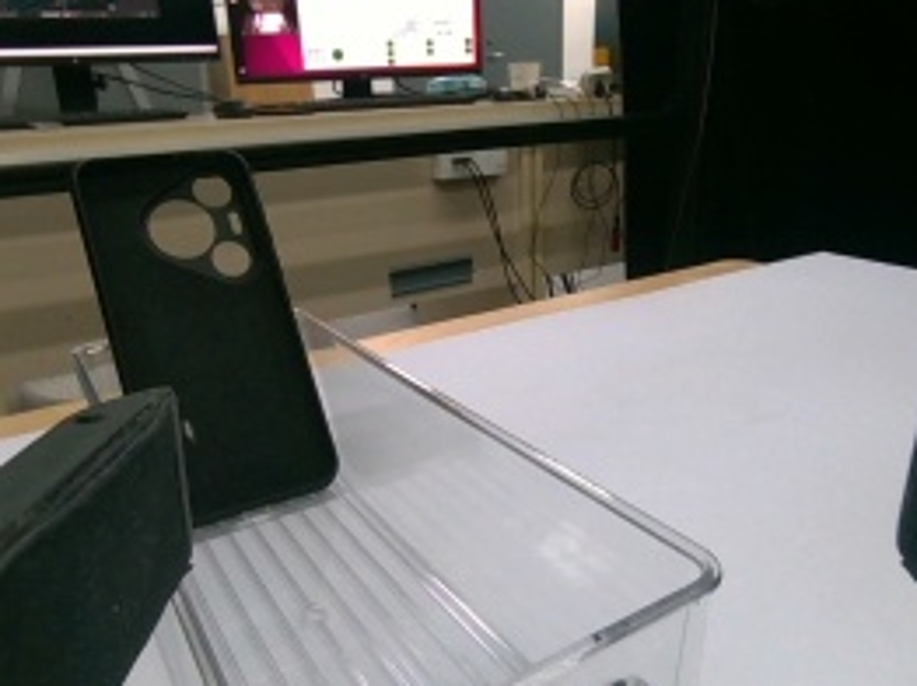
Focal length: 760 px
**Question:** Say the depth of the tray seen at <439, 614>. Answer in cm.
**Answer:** Around 25.9 cm

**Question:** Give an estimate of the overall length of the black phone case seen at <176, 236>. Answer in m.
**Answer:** Around 0.164 m

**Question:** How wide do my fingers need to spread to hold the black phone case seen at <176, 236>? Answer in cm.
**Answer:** Around 7.8 cm

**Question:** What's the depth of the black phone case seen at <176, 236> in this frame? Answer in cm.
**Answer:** Around 34.5 cm

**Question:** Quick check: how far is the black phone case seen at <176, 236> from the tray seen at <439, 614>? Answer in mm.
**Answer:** Around 207 mm

